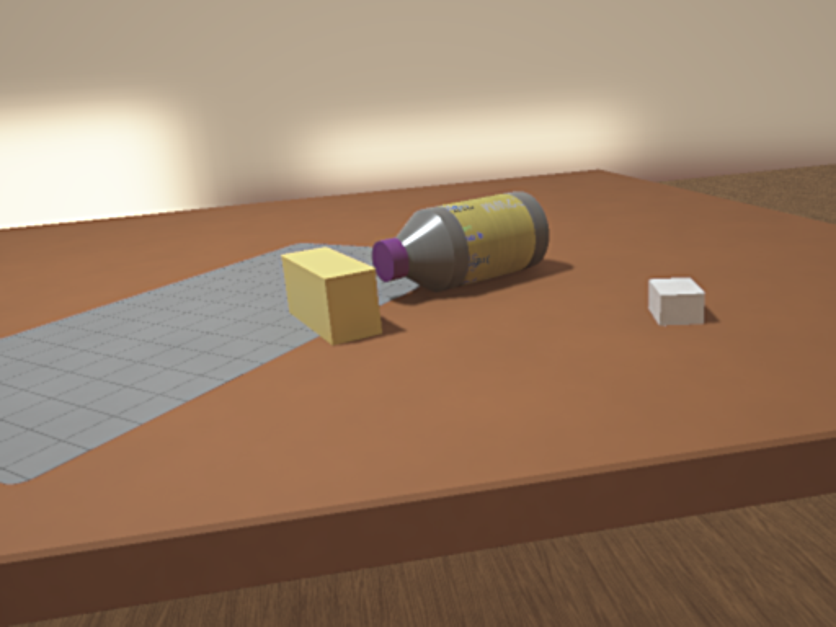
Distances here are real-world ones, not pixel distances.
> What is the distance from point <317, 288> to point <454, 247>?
111 mm
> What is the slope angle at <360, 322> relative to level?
90°
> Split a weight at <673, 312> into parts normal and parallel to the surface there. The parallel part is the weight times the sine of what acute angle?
90°
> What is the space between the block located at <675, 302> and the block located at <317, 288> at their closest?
169 mm
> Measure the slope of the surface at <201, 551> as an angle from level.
90°
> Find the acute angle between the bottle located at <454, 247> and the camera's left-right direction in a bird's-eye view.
34°
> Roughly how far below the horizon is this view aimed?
18°
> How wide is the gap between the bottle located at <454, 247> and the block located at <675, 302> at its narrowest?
112 mm
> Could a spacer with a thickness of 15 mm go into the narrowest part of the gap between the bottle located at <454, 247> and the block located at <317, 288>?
yep
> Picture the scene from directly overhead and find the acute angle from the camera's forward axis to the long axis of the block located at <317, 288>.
26°
